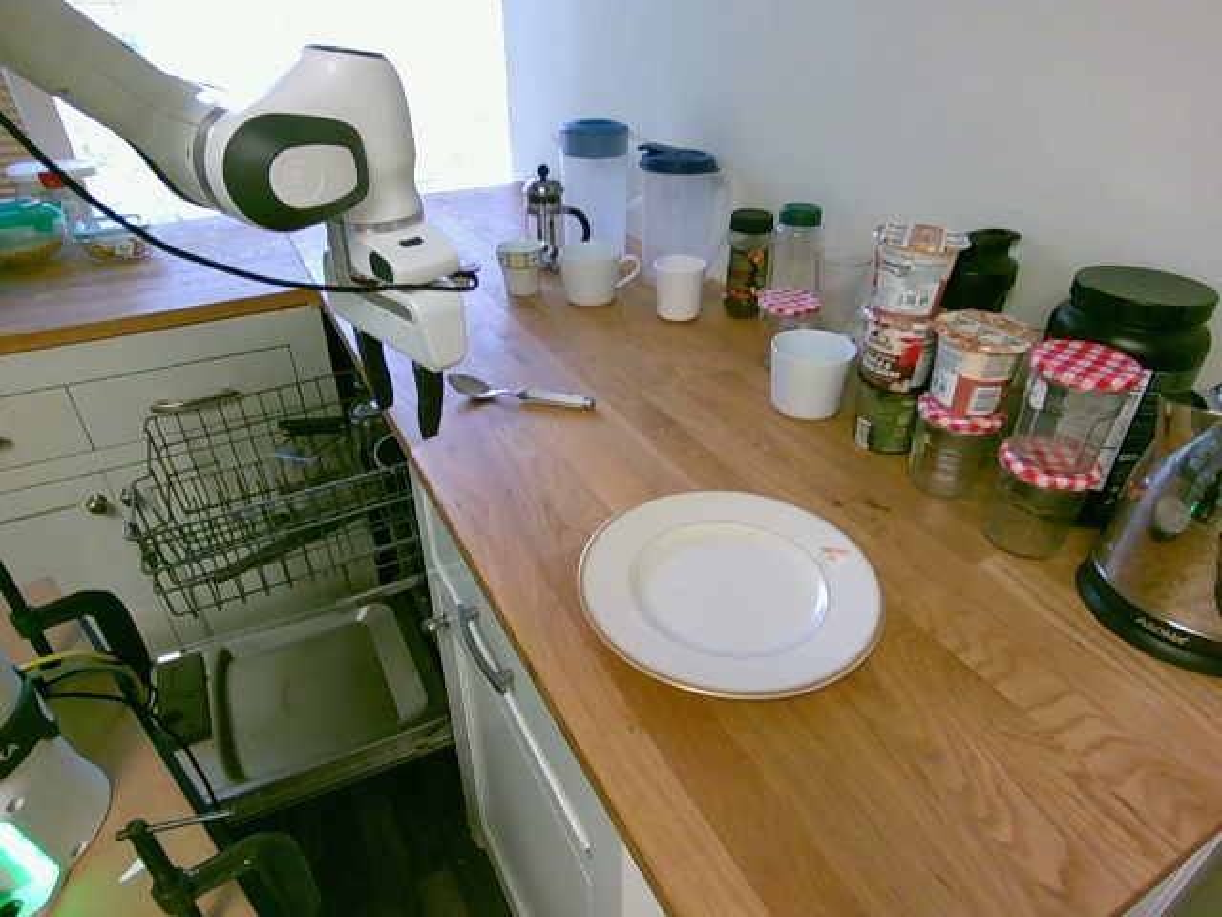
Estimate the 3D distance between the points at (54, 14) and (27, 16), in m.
0.040
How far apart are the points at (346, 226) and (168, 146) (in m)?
0.140
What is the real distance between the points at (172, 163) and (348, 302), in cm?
19.4
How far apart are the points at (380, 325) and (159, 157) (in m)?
0.216
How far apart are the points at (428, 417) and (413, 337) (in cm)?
9.8
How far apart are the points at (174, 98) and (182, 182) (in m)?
0.063
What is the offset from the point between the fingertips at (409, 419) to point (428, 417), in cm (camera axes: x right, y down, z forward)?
3.2, 0.1, -4.9
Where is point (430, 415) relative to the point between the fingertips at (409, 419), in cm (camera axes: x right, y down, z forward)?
3.4, -0.1, -4.8
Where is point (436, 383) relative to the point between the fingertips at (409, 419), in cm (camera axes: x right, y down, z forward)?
4.5, -3.2, -6.7
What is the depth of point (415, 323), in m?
0.658
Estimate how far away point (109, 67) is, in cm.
53.9
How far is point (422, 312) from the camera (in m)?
0.637
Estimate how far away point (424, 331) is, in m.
0.644
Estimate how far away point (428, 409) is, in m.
0.734
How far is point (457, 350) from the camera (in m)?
0.671
